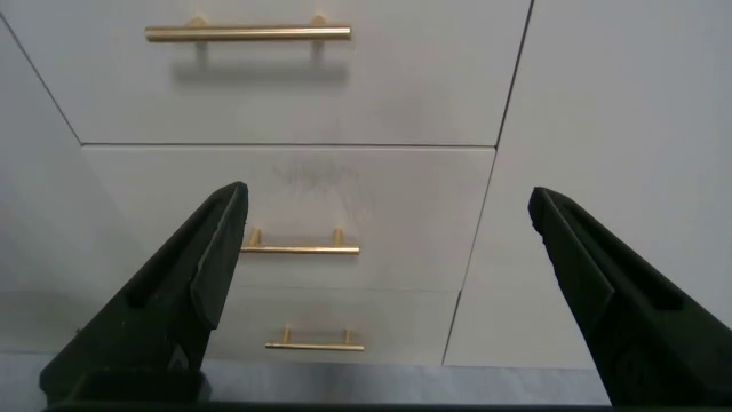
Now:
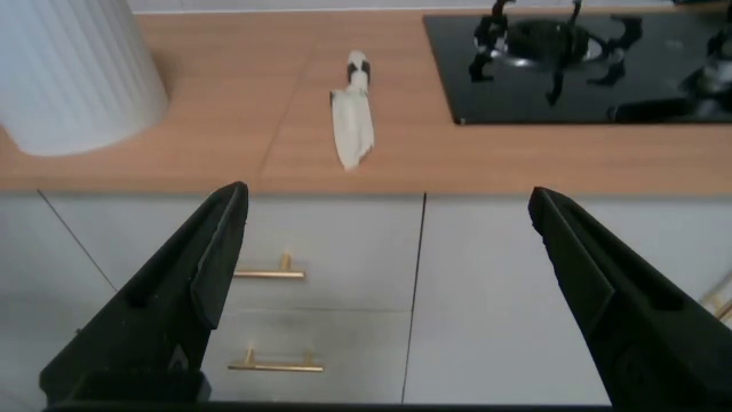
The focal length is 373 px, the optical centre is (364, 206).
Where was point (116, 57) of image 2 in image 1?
out of view
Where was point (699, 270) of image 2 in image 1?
out of view
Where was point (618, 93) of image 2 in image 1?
out of view
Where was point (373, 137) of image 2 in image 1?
out of view
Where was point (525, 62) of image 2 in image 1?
out of view
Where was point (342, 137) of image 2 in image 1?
out of view
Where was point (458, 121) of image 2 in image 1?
out of view
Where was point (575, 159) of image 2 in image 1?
out of view
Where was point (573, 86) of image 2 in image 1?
out of view
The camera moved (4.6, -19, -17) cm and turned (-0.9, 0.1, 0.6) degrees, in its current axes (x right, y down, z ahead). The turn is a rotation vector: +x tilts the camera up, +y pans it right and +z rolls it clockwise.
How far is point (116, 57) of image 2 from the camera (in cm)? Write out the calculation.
Match in image 1: out of view, so can't triangulate
Depth ~ 35.6 cm
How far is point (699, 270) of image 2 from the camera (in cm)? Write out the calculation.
Match in image 1: out of view, so can't triangulate
Depth ~ 43.7 cm
